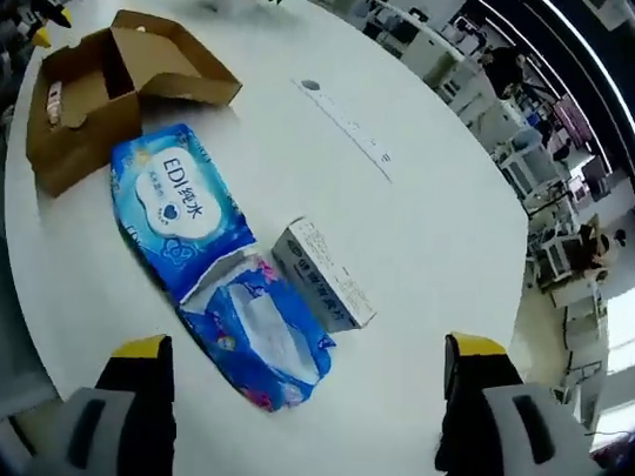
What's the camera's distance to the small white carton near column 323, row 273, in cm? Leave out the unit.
22.1
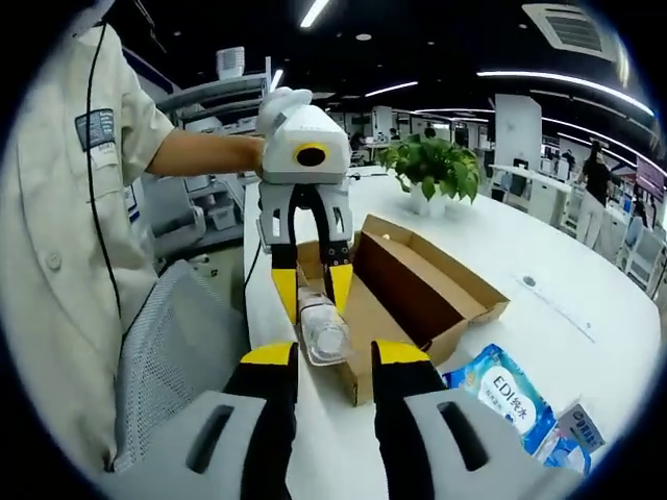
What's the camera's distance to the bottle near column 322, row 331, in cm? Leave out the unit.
11.9
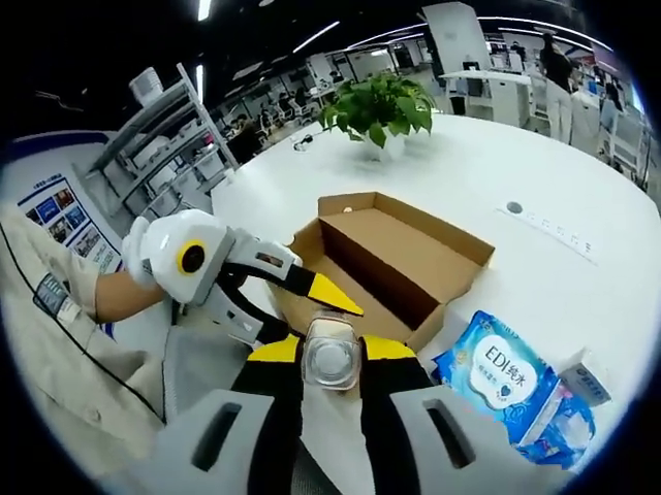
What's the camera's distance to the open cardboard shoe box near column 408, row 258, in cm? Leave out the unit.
30.6
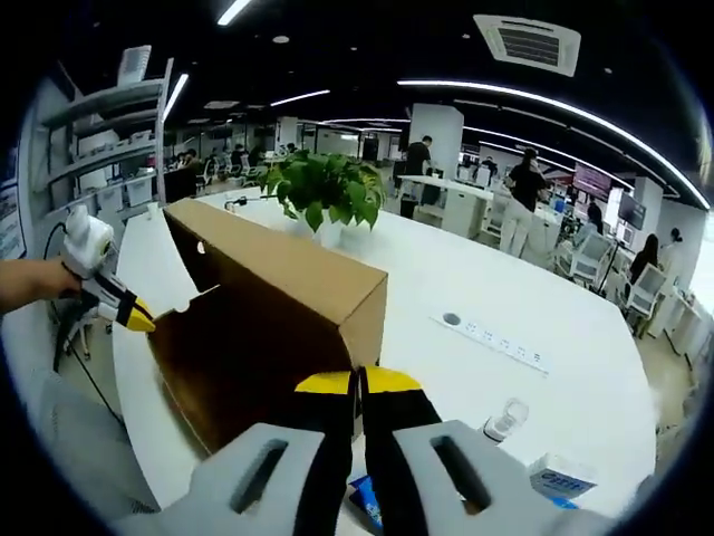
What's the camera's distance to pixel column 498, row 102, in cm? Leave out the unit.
321.1
